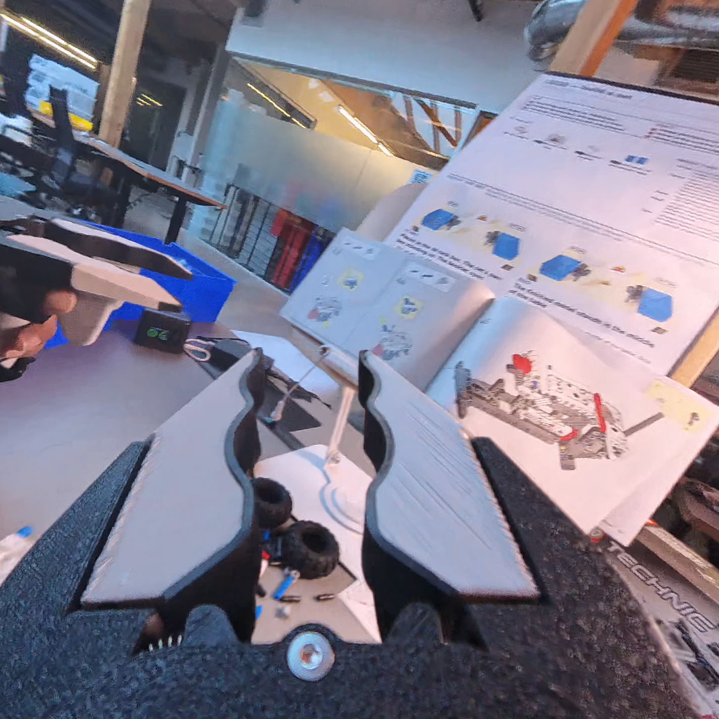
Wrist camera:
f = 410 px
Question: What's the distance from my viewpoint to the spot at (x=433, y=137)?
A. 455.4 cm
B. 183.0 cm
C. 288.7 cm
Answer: A

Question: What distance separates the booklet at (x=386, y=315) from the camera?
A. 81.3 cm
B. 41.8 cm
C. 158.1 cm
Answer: B

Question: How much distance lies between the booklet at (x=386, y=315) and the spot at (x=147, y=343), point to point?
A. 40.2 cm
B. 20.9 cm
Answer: A

